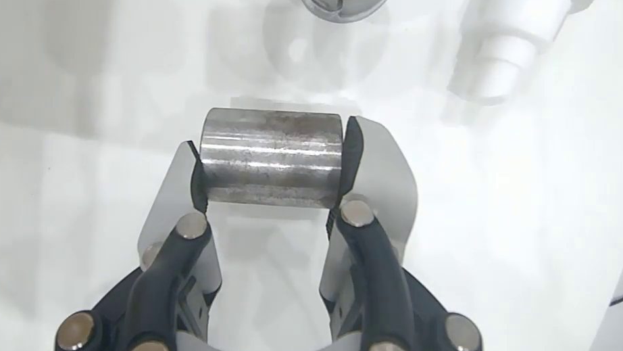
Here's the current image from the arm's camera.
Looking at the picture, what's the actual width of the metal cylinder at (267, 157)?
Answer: Approx. 33 mm.
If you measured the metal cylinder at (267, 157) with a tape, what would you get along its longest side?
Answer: Approx. 48 mm.
